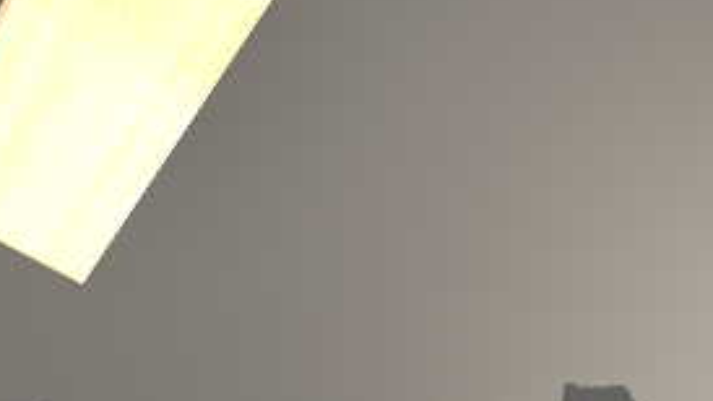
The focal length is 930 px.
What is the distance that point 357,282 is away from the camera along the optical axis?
20.7 centimetres

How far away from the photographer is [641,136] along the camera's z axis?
0.198 metres

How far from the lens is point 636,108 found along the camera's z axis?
195 mm

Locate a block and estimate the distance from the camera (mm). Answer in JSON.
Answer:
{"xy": [100, 53], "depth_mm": 130}

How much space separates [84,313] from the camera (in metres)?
0.204

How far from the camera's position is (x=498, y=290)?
0.212 meters
